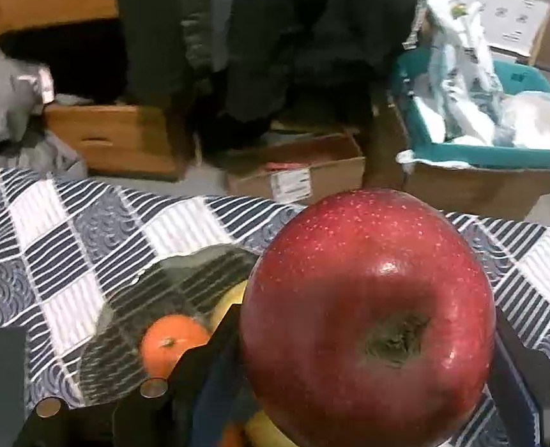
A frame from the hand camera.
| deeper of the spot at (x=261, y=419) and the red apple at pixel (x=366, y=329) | the spot at (x=261, y=419) |
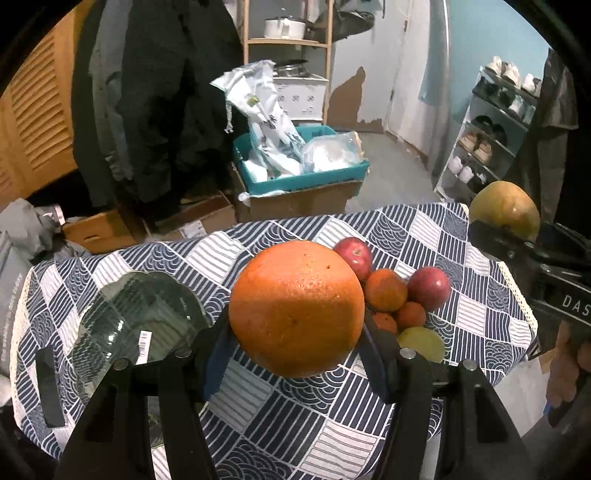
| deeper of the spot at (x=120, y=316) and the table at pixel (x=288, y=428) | the spot at (x=120, y=316) |
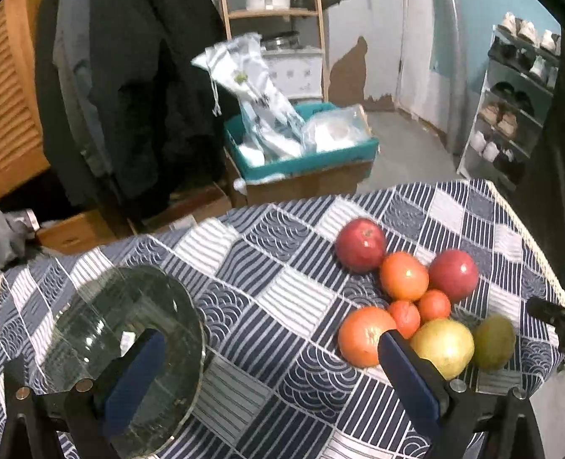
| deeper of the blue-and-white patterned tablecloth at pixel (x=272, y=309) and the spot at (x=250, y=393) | the blue-and-white patterned tablecloth at pixel (x=272, y=309) |
